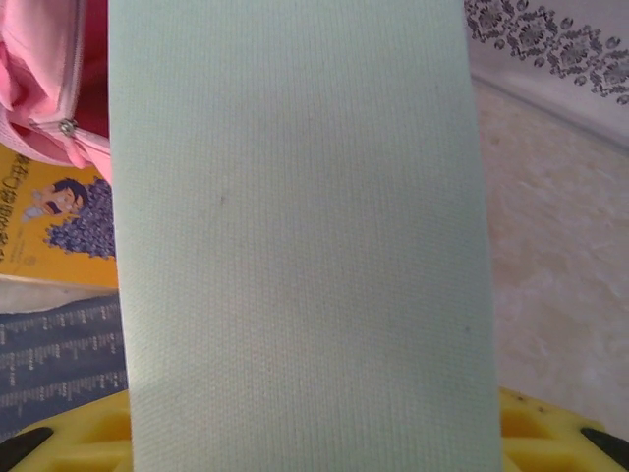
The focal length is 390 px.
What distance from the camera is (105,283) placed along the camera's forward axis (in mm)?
354

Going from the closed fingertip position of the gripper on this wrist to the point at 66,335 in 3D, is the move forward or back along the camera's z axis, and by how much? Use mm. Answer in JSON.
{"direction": "forward", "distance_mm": 241}

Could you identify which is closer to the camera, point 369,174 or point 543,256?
point 369,174

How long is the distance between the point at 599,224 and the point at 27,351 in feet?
2.028

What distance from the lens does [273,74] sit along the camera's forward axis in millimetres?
64

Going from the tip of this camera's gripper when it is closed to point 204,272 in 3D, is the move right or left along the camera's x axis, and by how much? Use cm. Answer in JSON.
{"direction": "left", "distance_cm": 1.8}

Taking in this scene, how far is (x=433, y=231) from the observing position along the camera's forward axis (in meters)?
0.061

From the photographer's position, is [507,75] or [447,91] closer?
[447,91]

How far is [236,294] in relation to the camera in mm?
60

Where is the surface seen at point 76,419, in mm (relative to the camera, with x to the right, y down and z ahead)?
(-40, 30, 64)

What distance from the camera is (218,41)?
6.5cm

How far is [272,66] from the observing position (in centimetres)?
6.5

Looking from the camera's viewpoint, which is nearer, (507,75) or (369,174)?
(369,174)

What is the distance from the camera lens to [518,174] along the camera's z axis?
0.489 meters

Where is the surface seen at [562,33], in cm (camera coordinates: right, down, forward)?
(32.0, -26.6, 49.4)

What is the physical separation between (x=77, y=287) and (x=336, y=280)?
0.380 metres

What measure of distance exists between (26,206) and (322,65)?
1.367 feet

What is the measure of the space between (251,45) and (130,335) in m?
0.051

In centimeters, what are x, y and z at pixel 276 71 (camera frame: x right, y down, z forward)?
(-0.6, -2.8, 6.5)

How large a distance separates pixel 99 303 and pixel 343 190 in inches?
13.84

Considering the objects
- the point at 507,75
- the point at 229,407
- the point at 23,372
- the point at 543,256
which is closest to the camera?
the point at 229,407

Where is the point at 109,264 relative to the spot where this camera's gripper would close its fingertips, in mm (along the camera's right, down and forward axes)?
(-194, -13, 269)

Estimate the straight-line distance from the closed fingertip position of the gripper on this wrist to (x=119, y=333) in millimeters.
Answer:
307

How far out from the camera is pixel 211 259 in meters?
0.060

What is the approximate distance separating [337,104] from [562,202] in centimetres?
51.2

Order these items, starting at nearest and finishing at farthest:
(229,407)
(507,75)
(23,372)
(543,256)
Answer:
(229,407) < (23,372) < (543,256) < (507,75)

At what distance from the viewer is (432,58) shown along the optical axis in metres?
0.065
